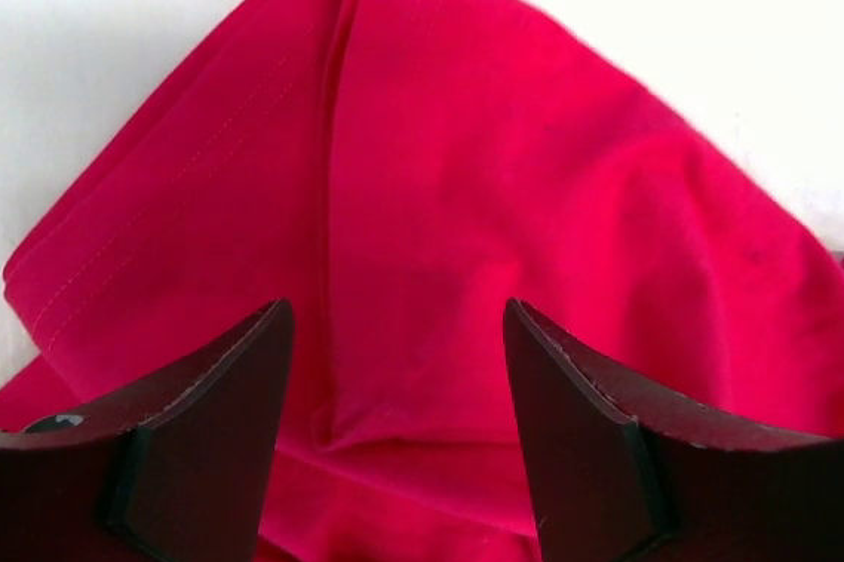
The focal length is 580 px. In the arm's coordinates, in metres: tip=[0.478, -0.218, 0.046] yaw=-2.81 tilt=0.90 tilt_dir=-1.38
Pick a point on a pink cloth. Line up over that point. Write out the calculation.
Pink cloth: pixel (414, 178)
Going straight down, the gripper lands at: (384, 305)
Offset right in the picture ≈ 0.010 m
Offset up in the picture ≈ 0.037 m
Picture right, in the arm's axes = (cos(yaw), sin(yaw)) = (cos(-2.81), sin(-2.81)) = (-0.946, -0.326)
Picture up, in the arm's axes = (-sin(yaw), cos(yaw)) = (0.326, -0.946)
Move = offset right × picture right + offset up × picture up = 0.010 × (-0.946, -0.326) + 0.037 × (0.326, -0.946) = (0.003, -0.038) m
Target = tip + move = (0.478, -0.218) + (0.003, -0.038) = (0.481, -0.256) m
Length of the move = √(0.003² + (-0.038)²) = 0.038 m
Lined up already (within 0.02 m)? 0.038 ≥ 0.02, so no
